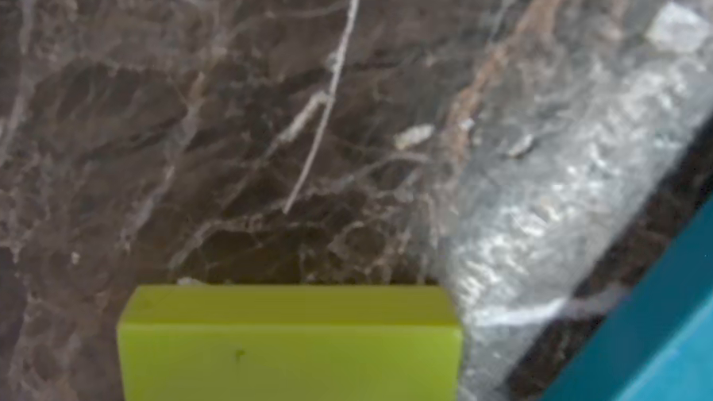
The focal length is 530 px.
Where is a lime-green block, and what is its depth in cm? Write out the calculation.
Location: (260, 373)
Endpoints: (122, 375), (456, 375)
Size in pixels = 456 − 122 = 334 px
Physical size ≈ 5.9 cm
Distance from the camera = focal length × physical size ÷ size in pixels = 530 × 5.9 ÷ 334 = 9.4 cm
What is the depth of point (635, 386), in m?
0.09
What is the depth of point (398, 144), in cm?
9.3
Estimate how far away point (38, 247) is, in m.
0.10
